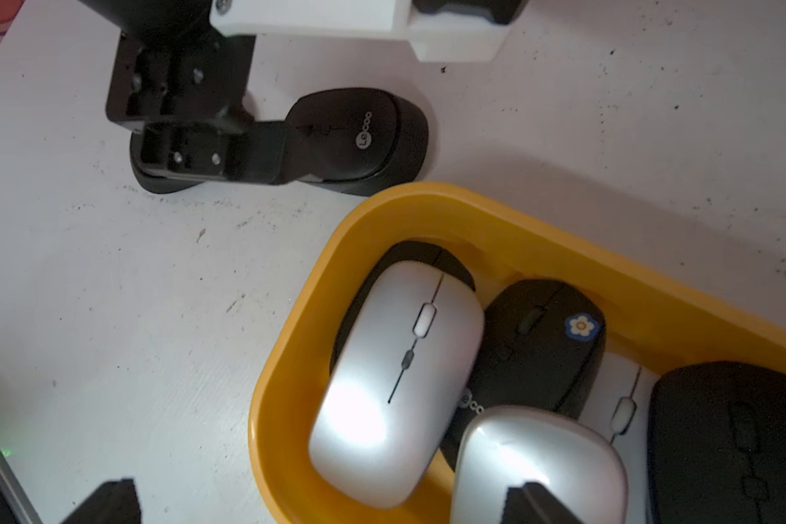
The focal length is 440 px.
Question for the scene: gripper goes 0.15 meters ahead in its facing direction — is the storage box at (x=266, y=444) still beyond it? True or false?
false

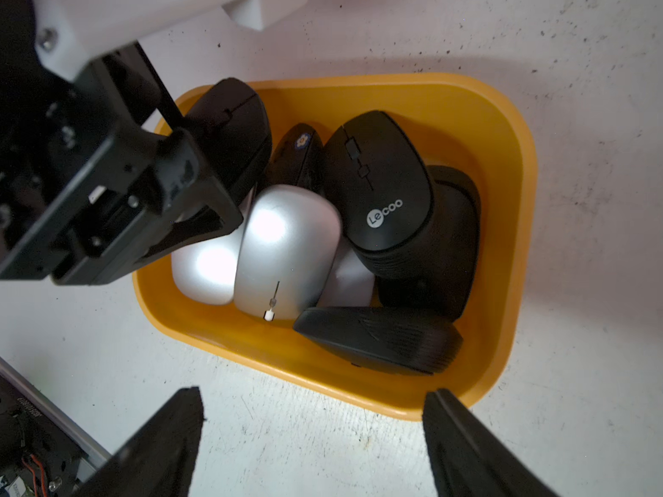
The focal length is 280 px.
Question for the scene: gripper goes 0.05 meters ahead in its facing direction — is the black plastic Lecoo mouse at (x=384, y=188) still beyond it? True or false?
true

